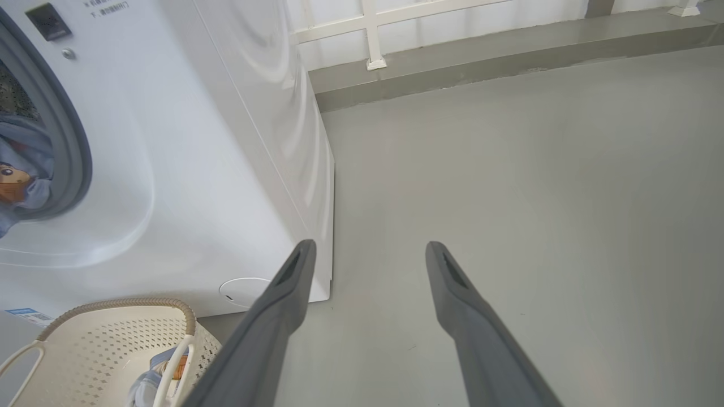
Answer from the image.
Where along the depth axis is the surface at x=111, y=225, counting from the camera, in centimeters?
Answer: Somewhere near 33.5 centimeters.
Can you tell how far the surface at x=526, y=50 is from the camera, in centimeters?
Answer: 87.4 centimeters.
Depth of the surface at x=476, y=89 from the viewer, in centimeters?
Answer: Depth: 89.9 centimeters.
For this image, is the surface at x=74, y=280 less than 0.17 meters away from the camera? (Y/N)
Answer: N.
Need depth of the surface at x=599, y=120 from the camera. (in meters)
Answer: Estimated at 0.667 meters.
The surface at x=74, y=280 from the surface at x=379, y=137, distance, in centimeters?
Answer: The distance is about 70.6 centimeters.
